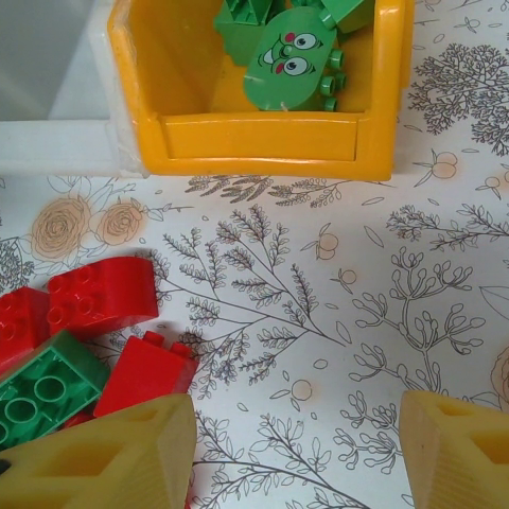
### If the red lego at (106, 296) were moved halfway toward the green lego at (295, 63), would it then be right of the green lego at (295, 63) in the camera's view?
No

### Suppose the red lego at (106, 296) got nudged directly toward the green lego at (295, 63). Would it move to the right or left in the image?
Right

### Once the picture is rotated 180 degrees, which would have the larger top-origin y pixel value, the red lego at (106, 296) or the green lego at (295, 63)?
The green lego

